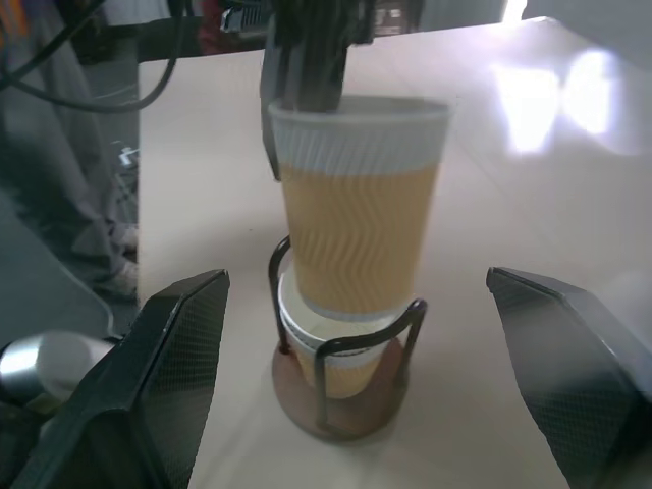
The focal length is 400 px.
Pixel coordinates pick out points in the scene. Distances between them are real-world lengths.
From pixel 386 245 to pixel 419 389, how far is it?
0.170 meters

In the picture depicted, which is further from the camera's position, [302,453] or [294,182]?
[302,453]

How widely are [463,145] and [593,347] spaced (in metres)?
0.474

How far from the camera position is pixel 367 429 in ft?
0.885

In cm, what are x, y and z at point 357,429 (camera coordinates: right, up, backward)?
(2.5, -12.5, -27.0)

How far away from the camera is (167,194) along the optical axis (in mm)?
435

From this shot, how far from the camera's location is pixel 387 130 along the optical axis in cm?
12.8

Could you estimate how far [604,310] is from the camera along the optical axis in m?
0.071

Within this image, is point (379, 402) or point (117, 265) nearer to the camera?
point (379, 402)

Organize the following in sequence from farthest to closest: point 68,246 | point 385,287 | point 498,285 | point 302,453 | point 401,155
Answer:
point 68,246 > point 302,453 > point 385,287 > point 401,155 > point 498,285

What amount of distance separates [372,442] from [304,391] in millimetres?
57

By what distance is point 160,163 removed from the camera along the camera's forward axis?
468 millimetres

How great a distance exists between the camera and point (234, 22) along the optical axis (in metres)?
0.156

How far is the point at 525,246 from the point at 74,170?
97.0 centimetres

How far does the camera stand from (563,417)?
0.072 metres

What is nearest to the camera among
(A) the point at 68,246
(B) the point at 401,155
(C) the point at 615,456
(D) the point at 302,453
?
(C) the point at 615,456

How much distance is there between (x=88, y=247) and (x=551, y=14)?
1.203 m

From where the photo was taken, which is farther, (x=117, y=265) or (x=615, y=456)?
(x=117, y=265)

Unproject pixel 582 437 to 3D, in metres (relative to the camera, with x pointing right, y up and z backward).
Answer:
(0.045, -0.033, -0.068)

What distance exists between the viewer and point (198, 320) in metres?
0.080

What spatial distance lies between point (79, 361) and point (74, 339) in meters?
0.026

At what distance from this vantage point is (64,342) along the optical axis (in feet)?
1.429

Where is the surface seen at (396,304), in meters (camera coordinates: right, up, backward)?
(0.035, -0.027, -0.184)
